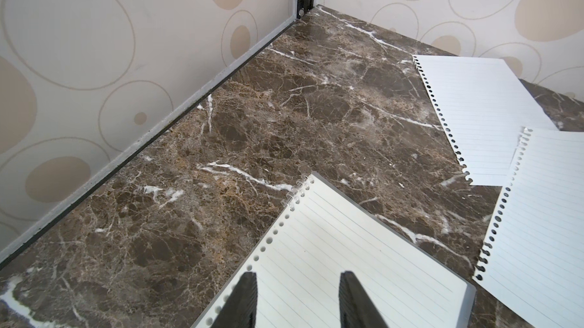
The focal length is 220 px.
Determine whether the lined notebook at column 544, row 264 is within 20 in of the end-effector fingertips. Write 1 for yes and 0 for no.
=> 1
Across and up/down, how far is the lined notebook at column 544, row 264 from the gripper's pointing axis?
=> right by 9.9 in / down by 3.9 in
